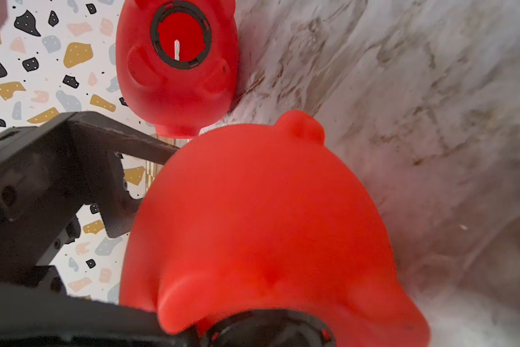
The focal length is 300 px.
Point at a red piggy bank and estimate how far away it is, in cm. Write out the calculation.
Location: (176, 52)
Opposite edges: (116, 44), (238, 60)
Size in the image = sqrt((238 - 116)^2 + (60 - 44)^2) = 123 px
Actual size ≈ 9.2 cm
Depth = focal length * actual size / size in the image = 300 * 9.2 / 123 = 22.4 cm
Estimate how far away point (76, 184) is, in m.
0.16
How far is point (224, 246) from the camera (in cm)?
7.4
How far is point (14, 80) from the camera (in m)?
0.59
